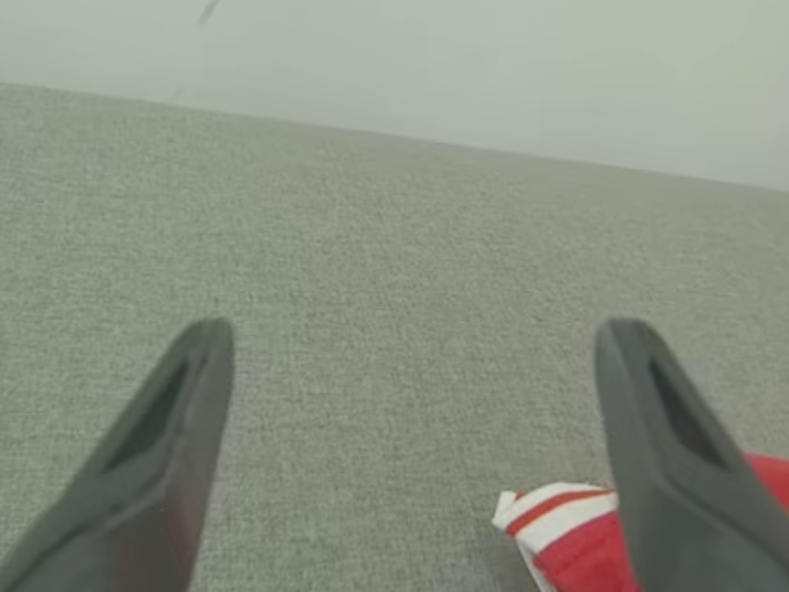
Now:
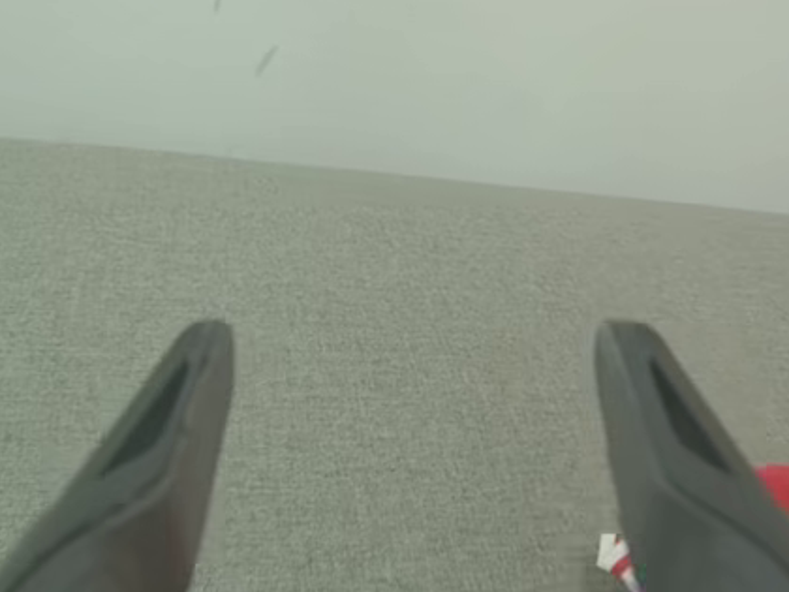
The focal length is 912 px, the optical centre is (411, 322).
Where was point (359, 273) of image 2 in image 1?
[297, 224]
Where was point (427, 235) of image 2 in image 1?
[371, 188]
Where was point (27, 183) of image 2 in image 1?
out of view
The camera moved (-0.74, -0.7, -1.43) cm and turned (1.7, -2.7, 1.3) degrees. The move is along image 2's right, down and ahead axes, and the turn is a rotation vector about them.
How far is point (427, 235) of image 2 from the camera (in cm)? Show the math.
Same point in image 1: (371, 188)
Lens distortion: small
Without the rotation = (371, 188) rotated by (-1.7, 2.7, -1.3) degrees = (411, 216)
Parallax in y = 216 - 235 = -19 px
Pixels from centre = 216 - 322 = -106 px
Depth = (focal length * move down - pixels from centre * move ahead) / parallax = (912 * (-0.7) - (-106) * (-1.43)) / (-19) = (-638.4 - 151.58) / (-19) = -789.98 / (-19) = 41.6 cm
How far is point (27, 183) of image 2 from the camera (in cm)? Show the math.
Same point in image 1: out of view, so can't triangulate
Estimated depth ≈ 38.4 cm
